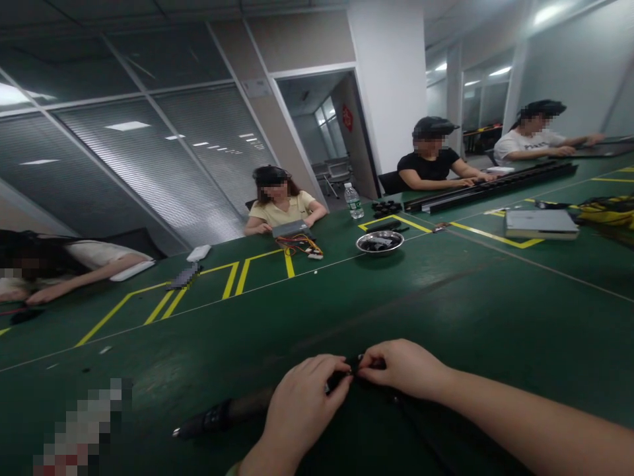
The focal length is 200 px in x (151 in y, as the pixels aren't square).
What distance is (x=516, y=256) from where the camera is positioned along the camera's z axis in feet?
1.505

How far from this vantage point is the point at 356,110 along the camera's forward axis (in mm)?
2460

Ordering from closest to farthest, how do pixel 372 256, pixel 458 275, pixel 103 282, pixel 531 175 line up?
pixel 458 275 < pixel 372 256 < pixel 531 175 < pixel 103 282

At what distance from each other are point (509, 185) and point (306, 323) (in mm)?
1124

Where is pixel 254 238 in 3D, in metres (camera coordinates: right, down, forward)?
(-0.348, 0.007, 1.244)

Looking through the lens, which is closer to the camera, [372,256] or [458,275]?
[458,275]

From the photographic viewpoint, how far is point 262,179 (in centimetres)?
124.7

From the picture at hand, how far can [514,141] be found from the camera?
133.7cm

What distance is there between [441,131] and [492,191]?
53.7cm

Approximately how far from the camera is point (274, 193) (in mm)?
1313

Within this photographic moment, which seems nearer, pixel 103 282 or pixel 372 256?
pixel 372 256

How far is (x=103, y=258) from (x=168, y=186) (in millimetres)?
3062

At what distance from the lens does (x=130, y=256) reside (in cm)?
126.7

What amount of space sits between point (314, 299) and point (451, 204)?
78.2 centimetres

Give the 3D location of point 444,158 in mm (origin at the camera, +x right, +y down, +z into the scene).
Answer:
(846, -707, 1239)

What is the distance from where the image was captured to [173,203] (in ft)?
12.122

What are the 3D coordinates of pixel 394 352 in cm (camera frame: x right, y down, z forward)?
(11.6, 22.6, 29.2)

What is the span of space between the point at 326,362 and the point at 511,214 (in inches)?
30.72

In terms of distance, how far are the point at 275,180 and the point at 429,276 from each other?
112.0 cm

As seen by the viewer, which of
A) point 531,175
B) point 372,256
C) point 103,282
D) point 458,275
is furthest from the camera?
point 103,282

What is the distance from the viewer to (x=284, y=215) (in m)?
1.427

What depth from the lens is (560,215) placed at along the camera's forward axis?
509 millimetres
